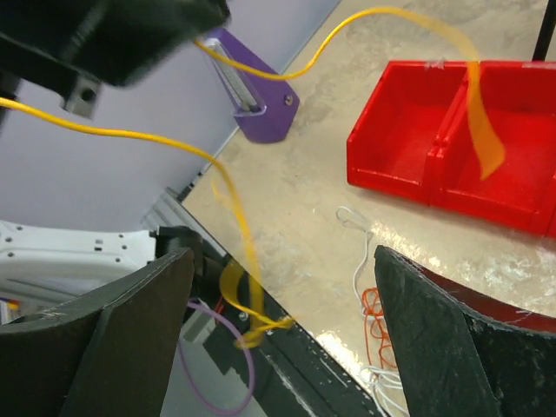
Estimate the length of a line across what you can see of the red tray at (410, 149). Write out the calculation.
Physical size ≈ 19.0 cm
Opposite edges: (451, 62), (451, 210)
Apparent size = 210 - 62 = 148 px
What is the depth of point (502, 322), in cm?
6.7
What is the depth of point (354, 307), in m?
0.443
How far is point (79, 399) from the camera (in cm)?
6.9
